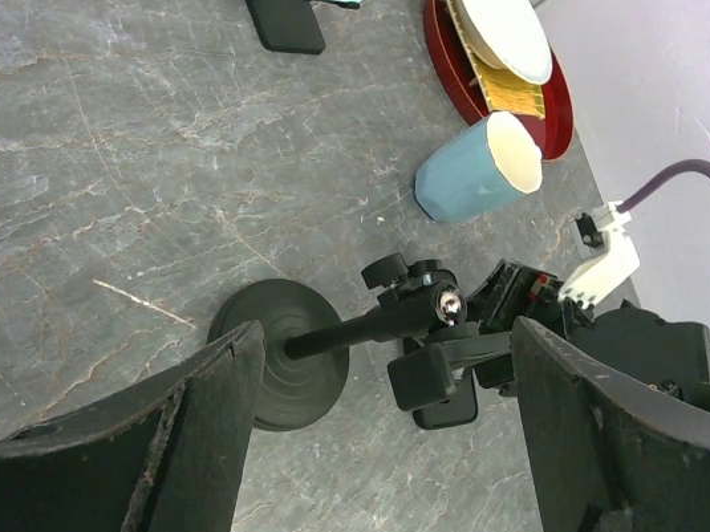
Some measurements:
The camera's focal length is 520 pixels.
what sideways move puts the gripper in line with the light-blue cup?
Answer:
8.5 centimeters to the right
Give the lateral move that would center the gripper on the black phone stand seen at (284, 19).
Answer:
10.0 centimeters to the left
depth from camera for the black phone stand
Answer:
~48.3 centimeters
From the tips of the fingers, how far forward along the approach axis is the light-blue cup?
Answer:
~28.0 centimeters
